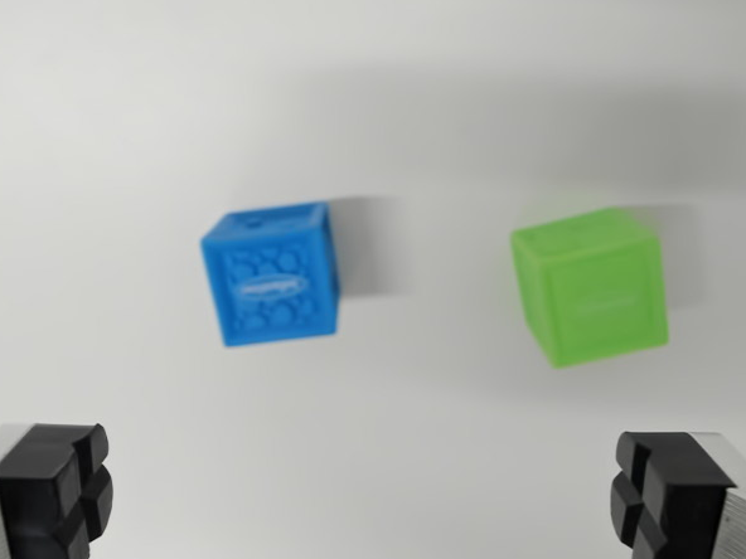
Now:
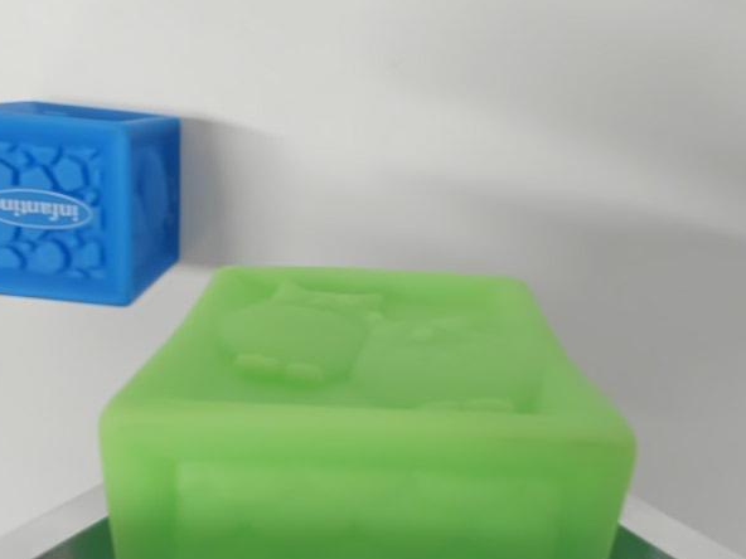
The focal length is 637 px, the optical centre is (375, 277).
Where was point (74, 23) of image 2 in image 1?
[246, 156]
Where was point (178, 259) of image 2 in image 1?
[341, 294]
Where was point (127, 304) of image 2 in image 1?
[335, 330]
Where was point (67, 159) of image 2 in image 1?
[285, 252]
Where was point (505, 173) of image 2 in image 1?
[556, 184]
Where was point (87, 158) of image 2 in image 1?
[298, 249]
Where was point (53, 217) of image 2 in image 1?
[282, 289]
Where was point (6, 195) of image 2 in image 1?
[251, 283]
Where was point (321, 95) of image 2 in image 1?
[418, 162]
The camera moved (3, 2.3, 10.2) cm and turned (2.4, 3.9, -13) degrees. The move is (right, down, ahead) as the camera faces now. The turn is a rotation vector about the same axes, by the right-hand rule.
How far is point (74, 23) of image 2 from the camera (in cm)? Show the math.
In image 1: (246, 156)
Lens distortion: small
With the camera's turn undone = (246, 156) rotated by (-2.4, -3.9, 13) degrees = (230, 151)
Shift in x = 230 − 74 = 156 px
Pixels from centre = 230 − 375 = -145 px
Depth = (focal length × move right − pixels from centre × move ahead) / shift = (637 × 3 − (-145) × 10.2) / 156 = (1911 − (-1479)) / 156 = 3390 / 156 = 21.7 cm
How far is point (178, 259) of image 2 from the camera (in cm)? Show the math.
In image 1: (341, 294)
Lens distortion: small
With the camera's turn undone = (341, 294) rotated by (-2.4, -3.9, 13) degrees = (292, 308)
Shift in x = 292 − 178 = 114 px
Pixels from centre = 292 − 375 = -83 px
Depth = (focal length × move right − pixels from centre × move ahead) / shift = (637 × 3 − (-83) × 10.2) / 114 = (1911 − (-846.6)) / 114 = 2757.6 / 114 = 24.2 cm
